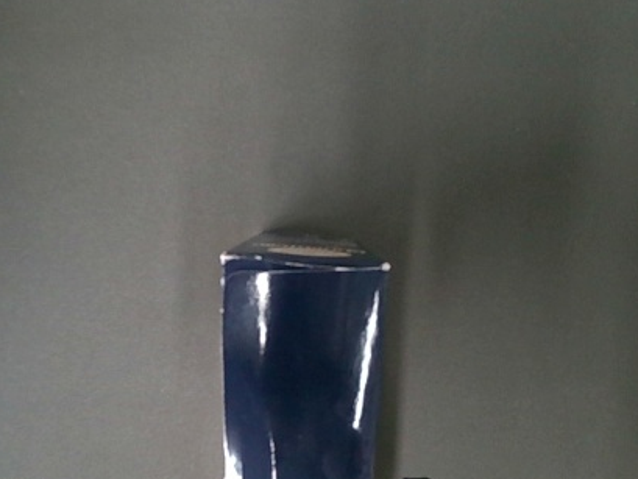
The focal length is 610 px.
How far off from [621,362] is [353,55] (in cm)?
17.3

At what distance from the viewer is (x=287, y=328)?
0.148 metres

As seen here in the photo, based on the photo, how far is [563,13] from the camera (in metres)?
0.255

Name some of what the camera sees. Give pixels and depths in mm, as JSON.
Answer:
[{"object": "box", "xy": [298, 432], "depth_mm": 149}]

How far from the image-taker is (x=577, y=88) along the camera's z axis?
0.259 m

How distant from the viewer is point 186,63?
0.828 ft

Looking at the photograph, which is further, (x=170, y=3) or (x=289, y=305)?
(x=170, y=3)

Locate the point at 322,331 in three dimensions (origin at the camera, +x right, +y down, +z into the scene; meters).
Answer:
(0.001, 0.023, 0.149)

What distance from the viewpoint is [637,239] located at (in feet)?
0.868

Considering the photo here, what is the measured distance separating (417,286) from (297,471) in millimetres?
127

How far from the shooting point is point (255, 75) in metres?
0.254

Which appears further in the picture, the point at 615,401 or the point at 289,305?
the point at 615,401

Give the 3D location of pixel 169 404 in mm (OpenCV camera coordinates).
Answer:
(-66, 73, 257)

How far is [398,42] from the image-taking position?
0.255 metres

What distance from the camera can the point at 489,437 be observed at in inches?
10.48

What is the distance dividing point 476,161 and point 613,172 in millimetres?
56

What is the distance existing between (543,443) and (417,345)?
0.234ft
